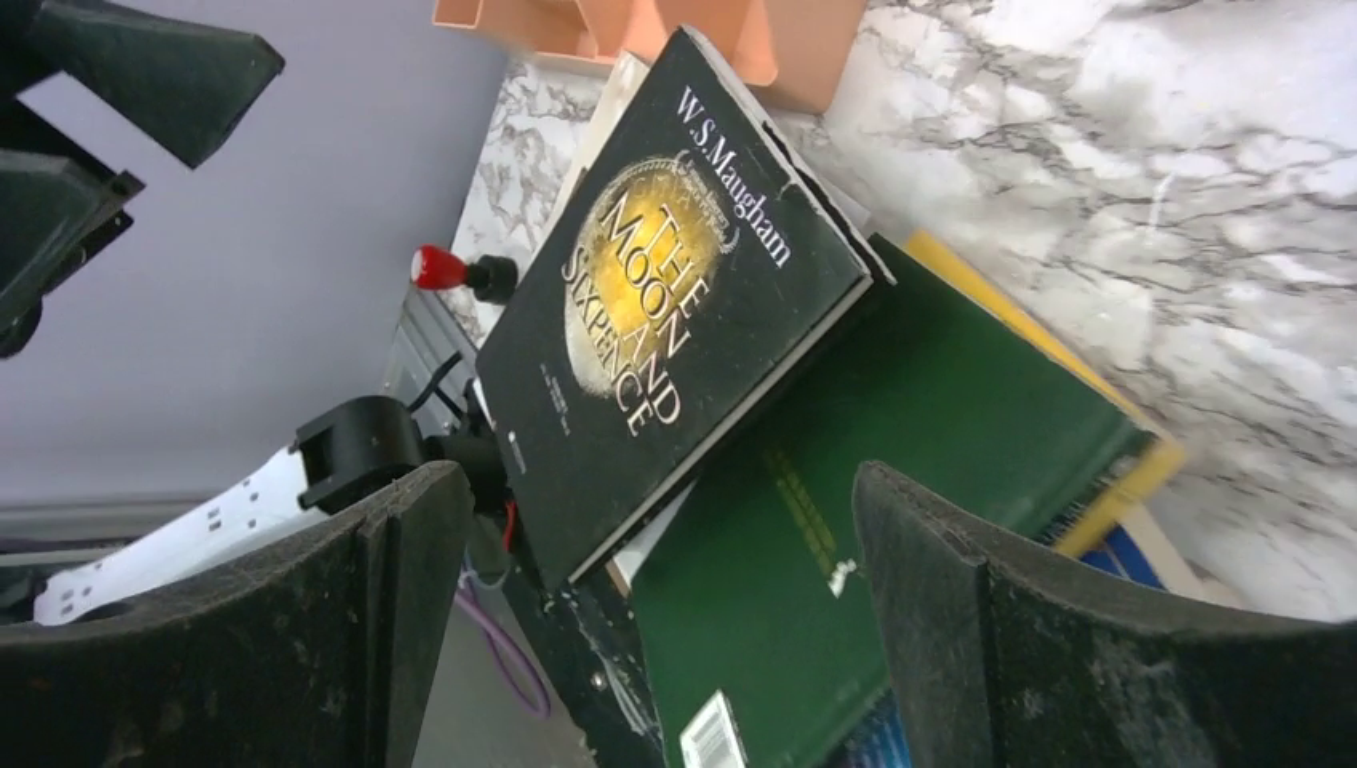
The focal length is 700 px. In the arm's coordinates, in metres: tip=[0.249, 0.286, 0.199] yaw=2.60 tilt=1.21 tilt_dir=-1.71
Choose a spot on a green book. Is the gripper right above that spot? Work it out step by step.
Green book: pixel (935, 396)
Where the gripper would land: (1013, 484)
Offset right in the image ≈ 0.001 m
Offset up in the image ≈ 0.029 m
Image right, in the arm's axes = (cos(yaw), sin(yaw)) = (cos(2.60), sin(2.60)) = (-0.857, 0.516)
Image up, in the arm's axes = (-sin(yaw), cos(yaw)) = (-0.516, -0.857)
Move = offset right · image right + offset up · image up = 0.001 · (-0.857, 0.516) + 0.029 · (-0.516, -0.857) = (-0.016, -0.024) m
Target = tip + move = (0.249, 0.286) + (-0.016, -0.024) = (0.233, 0.262) m
Length of the move = √((-0.016)² + (-0.024)²) = 0.029 m
Lined up (within 0.02 m)? 0.029 ≥ 0.02, so no
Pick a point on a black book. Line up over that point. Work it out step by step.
Black book: pixel (704, 264)
Where the gripper would land: (1013, 484)
Offset right in the image ≈ -0.065 m
Offset up in the image ≈ 0.083 m
Image right, in the arm's axes = (cos(yaw), sin(yaw)) = (cos(2.60), sin(2.60)) = (-0.857, 0.516)
Image up, in the arm's axes = (-sin(yaw), cos(yaw)) = (-0.516, -0.857)
Move = offset right · image right + offset up · image up = -0.065 · (-0.857, 0.516) + 0.083 · (-0.516, -0.857) = (0.013, -0.105) m
Target = tip + move = (0.249, 0.286) + (0.013, -0.105) = (0.262, 0.181) m
Length of the move = √(0.013² + (-0.105)²) = 0.106 m
Lined up already (within 0.02 m)? 0.106 ≥ 0.02, so no
